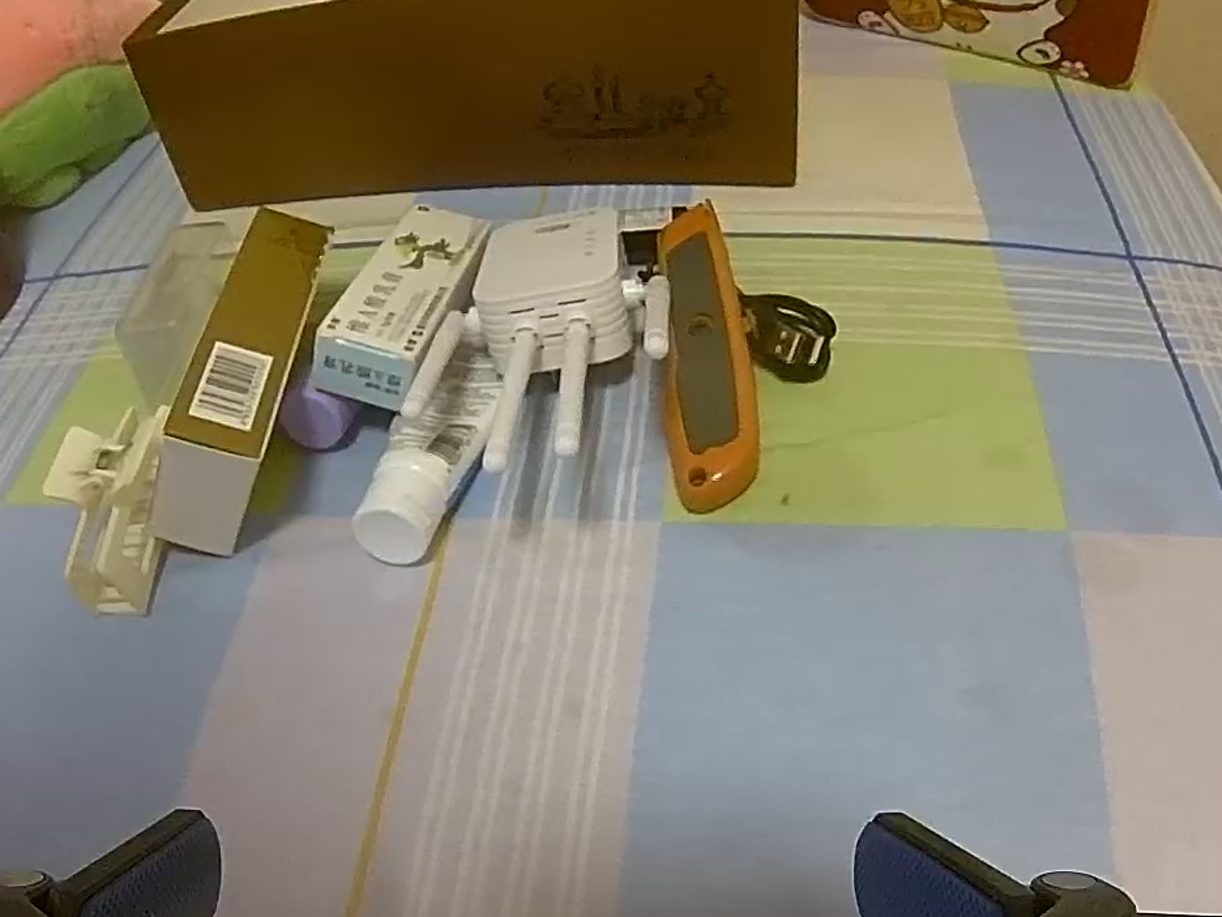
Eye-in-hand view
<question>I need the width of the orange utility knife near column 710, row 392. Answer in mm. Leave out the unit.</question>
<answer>29</answer>
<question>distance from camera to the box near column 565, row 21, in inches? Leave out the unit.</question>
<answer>15.3</answer>
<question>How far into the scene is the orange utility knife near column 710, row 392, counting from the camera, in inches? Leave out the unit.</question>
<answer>13.4</answer>
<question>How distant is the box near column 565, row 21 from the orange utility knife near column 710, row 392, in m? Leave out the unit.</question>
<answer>0.199</answer>
